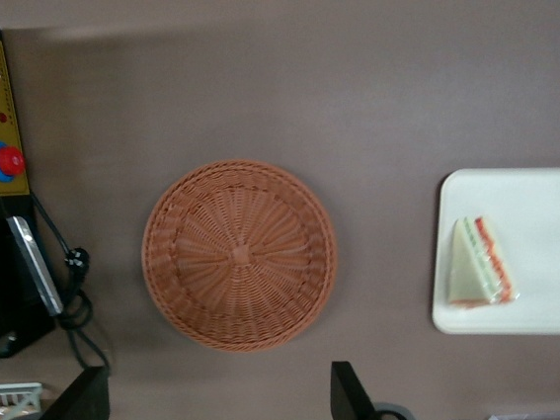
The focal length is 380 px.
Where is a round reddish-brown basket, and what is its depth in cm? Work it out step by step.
Pixel: (239, 251)
Opposite edges: (142, 255), (336, 255)
Size in the image = 336 - 142 = 194 px
Physical size: about 29.1 cm
Distance from the camera = focal length * physical size / size in the image = 380 * 29.1 / 194 = 57.0 cm
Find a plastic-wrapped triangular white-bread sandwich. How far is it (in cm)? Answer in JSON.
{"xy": [480, 282], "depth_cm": 53.3}
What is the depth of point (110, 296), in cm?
65.0
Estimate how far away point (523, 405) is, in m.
0.658
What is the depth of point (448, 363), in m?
0.650
